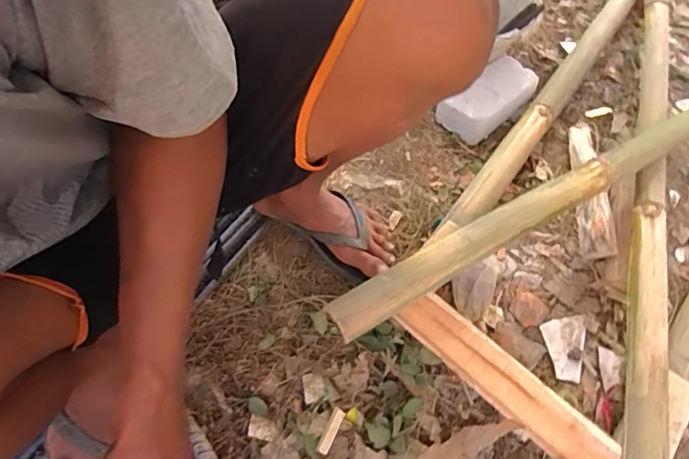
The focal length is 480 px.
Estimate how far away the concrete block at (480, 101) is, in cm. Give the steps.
Opposite edges: (450, 133), (529, 69)
True size ≈ 20.9 cm
Size in pixels = sqrt((529 - 450)^2 + (133 - 69)^2) = 102 px
Distance = focal length * true size / size in pixels = 480 * 20.9 / 102 = 98.4 cm
